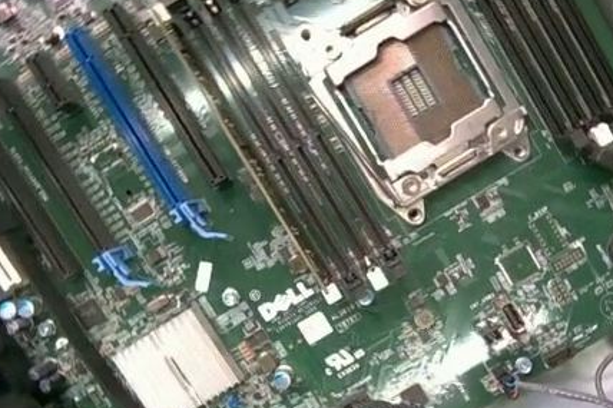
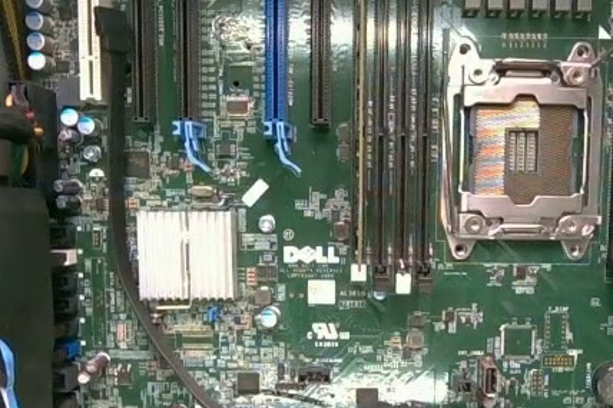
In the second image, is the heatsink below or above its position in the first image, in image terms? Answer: Above
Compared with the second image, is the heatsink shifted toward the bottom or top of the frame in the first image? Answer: Bottom
